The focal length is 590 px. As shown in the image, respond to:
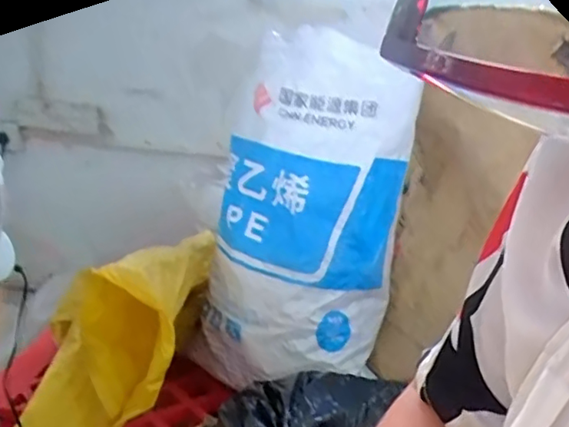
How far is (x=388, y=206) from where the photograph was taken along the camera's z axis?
1.089 metres

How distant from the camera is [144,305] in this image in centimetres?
106.0

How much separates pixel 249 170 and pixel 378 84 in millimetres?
291

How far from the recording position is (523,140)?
42.71 inches

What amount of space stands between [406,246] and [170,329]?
1.797 ft

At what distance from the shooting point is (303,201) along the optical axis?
1048mm

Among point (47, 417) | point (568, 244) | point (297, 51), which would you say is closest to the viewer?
point (568, 244)

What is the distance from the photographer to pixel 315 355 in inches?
42.28

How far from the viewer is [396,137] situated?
3.507 ft

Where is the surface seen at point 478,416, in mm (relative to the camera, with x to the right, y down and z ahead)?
(118, 123, 355)

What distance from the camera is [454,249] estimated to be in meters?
1.113

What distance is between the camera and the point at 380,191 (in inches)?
42.06

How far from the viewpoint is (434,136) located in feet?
3.886

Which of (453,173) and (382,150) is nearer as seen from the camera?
(382,150)

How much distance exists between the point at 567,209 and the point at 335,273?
0.808 meters

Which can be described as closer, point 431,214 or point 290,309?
point 290,309

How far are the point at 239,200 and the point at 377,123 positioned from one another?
300 millimetres

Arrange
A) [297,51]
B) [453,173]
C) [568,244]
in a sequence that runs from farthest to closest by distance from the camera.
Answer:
1. [453,173]
2. [297,51]
3. [568,244]

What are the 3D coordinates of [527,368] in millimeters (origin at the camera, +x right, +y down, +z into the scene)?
(111, 71, 269)

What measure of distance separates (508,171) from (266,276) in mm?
492

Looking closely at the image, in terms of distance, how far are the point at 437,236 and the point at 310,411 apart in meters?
0.541

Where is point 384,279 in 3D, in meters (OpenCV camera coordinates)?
(0.194, 0.129, 1.139)

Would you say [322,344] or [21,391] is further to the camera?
[21,391]
